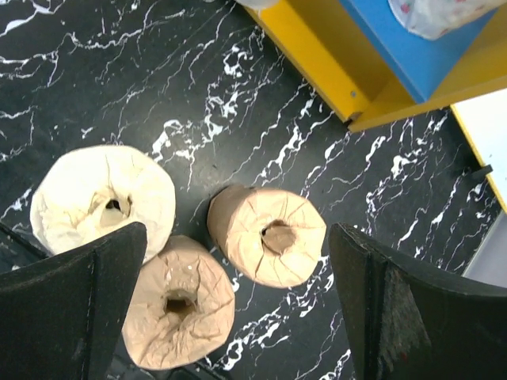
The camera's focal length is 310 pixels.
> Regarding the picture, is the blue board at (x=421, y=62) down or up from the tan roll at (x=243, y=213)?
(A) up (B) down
A
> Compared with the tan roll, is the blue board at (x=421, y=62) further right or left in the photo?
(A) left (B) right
B
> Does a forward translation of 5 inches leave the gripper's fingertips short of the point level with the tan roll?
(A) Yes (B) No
B
